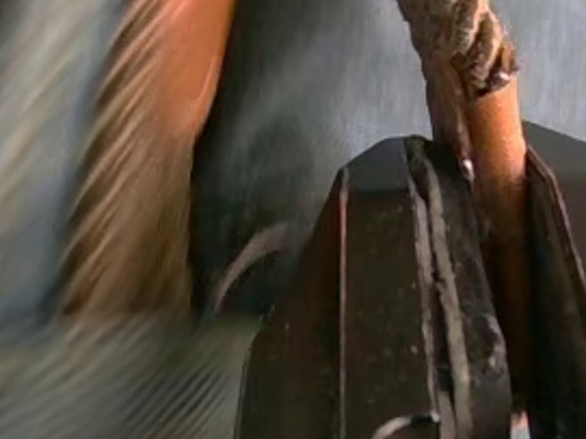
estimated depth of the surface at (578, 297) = 7 centimetres
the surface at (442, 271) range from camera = 7 centimetres
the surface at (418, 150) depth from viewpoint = 8 centimetres
